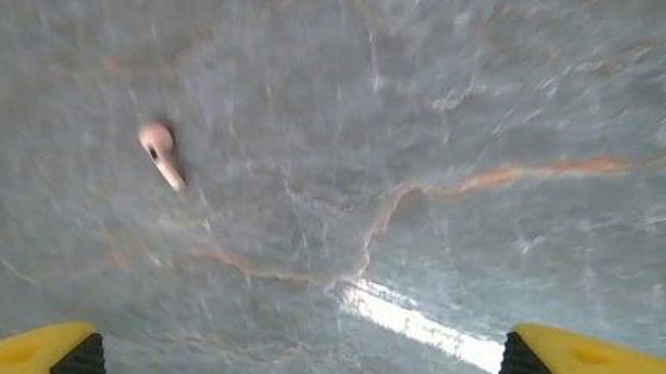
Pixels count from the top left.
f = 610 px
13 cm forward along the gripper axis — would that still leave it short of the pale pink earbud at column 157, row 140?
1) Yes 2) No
1) Yes
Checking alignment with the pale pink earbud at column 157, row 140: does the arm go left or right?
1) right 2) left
2) left
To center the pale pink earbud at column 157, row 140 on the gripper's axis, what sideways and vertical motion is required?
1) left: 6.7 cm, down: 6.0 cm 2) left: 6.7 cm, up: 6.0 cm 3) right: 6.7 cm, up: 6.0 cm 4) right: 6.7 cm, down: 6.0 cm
1) left: 6.7 cm, down: 6.0 cm
